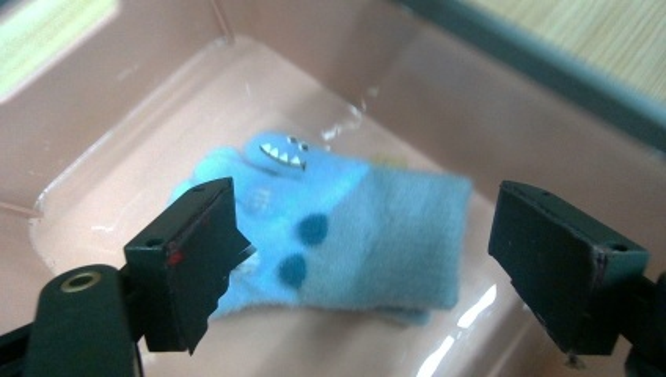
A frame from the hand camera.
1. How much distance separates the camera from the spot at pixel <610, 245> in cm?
6.4
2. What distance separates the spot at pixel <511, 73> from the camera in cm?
10.9
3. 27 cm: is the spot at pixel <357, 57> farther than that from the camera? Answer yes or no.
no
